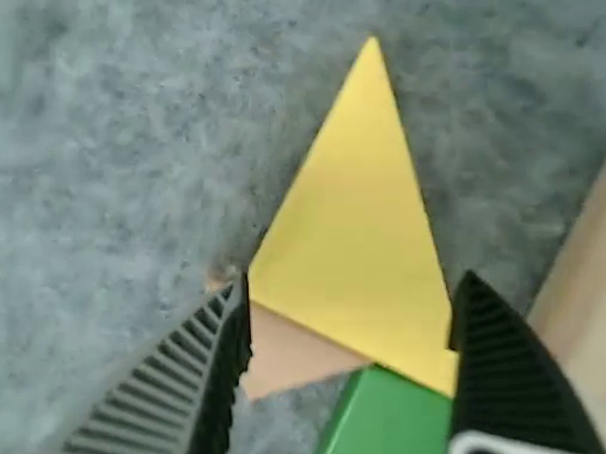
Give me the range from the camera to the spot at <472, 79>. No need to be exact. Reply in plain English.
I'd estimate 130 millimeters.
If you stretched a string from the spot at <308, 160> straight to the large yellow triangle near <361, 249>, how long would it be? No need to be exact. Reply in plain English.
26 millimeters or so.
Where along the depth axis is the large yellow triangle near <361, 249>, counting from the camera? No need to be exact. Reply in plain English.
It's 138 millimeters away.
